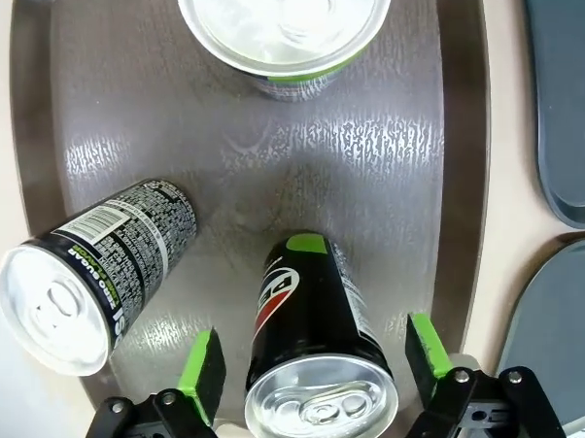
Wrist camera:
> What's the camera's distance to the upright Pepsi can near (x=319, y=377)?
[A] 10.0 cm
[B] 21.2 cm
A
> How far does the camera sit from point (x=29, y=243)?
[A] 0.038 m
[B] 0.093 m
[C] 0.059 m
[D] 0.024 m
B
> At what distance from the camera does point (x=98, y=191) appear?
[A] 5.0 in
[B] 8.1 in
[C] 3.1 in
B
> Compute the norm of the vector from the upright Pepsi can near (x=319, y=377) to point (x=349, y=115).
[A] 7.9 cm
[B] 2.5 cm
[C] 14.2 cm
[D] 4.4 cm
C
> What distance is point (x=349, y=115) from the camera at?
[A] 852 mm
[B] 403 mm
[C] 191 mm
C
